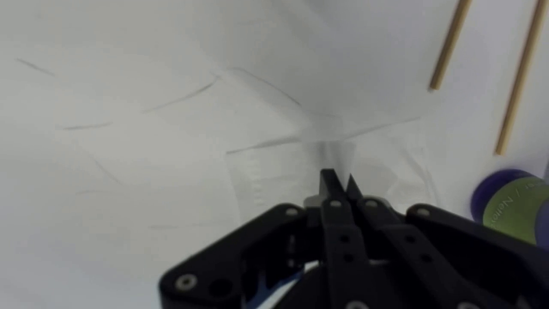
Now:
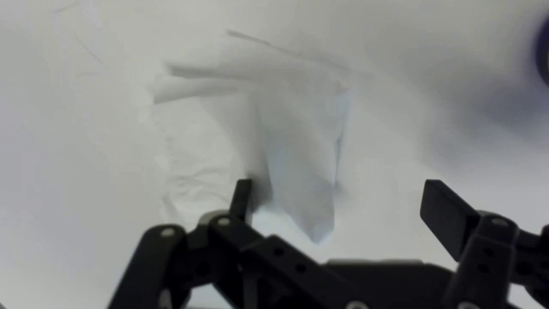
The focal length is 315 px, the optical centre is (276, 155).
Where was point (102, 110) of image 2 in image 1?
[110, 224]
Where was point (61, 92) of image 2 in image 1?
[56, 205]
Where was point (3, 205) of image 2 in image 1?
out of view
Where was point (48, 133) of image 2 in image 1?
[20, 246]
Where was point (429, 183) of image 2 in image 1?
on the gripper
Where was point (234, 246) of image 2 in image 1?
on the gripper
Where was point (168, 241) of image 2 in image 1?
on the gripper
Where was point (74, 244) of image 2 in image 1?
out of view
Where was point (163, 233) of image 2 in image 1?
on the gripper
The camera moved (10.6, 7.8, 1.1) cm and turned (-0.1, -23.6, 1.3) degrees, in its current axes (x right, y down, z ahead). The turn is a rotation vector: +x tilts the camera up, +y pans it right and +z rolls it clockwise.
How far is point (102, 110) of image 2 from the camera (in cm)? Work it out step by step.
In image 1: (110, 224)
Lens distortion: small
Without the rotation = (110, 224) rotated by (0.1, 23.6, -1.3) degrees = (254, 218)
Disparity in x = 254 - 102 = 152 px
Pixels from centre = 254 - 276 = -22 px
Depth = (focal length × move right - pixels from centre × move ahead) / disparity = (315 × 10.6 - (-22) × 1.1) / 152 = (3339 - (-24.2)) / 152 = 3363.2 / 152 = 22.1 cm
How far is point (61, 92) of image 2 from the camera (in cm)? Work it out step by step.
In image 1: (56, 205)
Lens distortion: small
Without the rotation = (56, 205) rotated by (0.1, 23.6, -1.3) degrees = (214, 199)
Disparity in x = 214 - 61 = 153 px
Pixels from centre = 214 - 276 = -62 px
Depth = (focal length × move right - pixels from centre × move ahead) / disparity = (315 × 10.6 - (-62) × 1.1) / 153 = (3339 - (-68.2)) / 153 = 3407.2 / 153 = 22.3 cm
